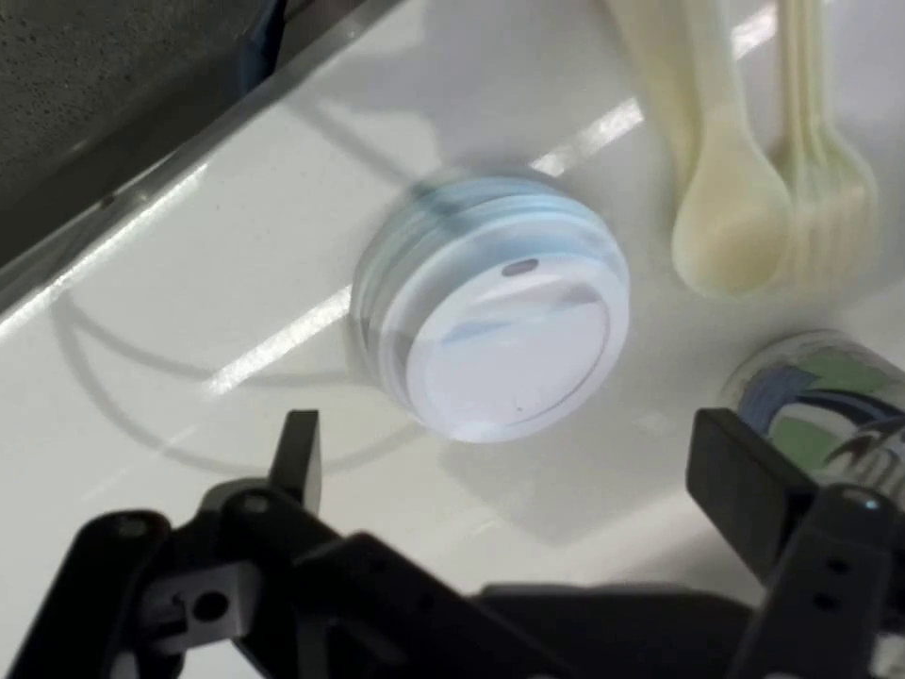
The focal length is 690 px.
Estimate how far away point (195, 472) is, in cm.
27.3
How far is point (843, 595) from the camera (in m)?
0.09
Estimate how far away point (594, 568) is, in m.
0.33
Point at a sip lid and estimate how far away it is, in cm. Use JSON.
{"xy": [490, 305], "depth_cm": 21.3}
